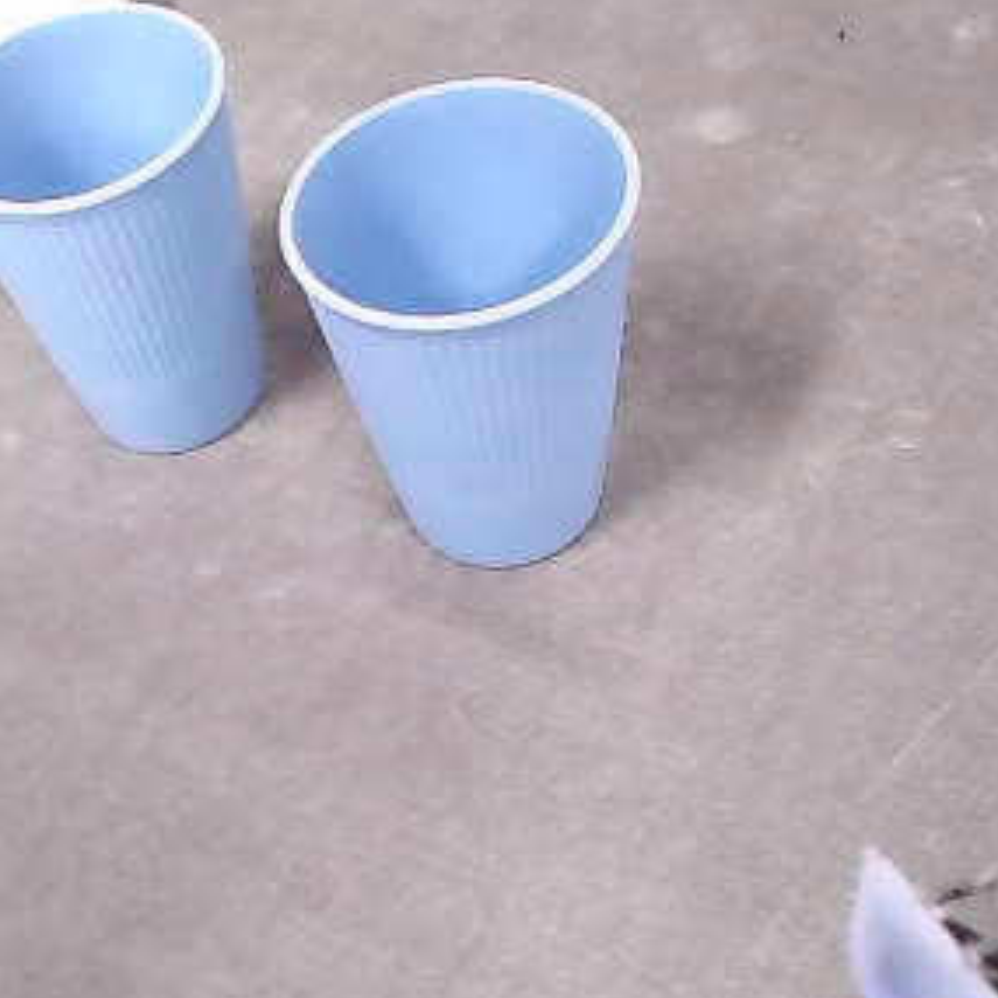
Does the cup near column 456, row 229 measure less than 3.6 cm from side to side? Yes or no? No
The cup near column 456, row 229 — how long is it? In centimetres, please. 11.6
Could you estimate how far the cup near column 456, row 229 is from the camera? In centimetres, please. 40.7
